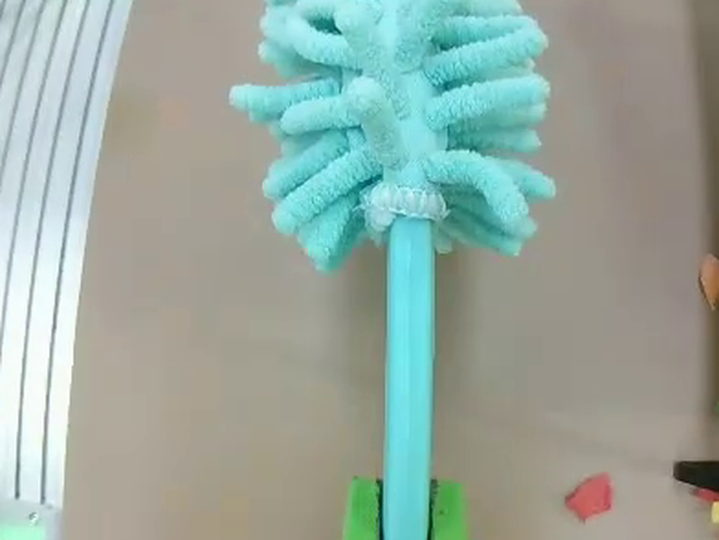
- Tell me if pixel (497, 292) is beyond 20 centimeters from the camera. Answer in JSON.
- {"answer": true}
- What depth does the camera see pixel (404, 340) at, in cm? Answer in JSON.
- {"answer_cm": 12.6}
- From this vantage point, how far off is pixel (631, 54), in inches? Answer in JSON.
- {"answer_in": 16.3}
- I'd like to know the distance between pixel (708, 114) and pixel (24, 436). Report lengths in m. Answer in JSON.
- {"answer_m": 0.629}
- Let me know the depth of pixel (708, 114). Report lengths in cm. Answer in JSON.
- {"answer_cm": 40.2}
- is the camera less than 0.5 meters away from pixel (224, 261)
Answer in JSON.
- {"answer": true}
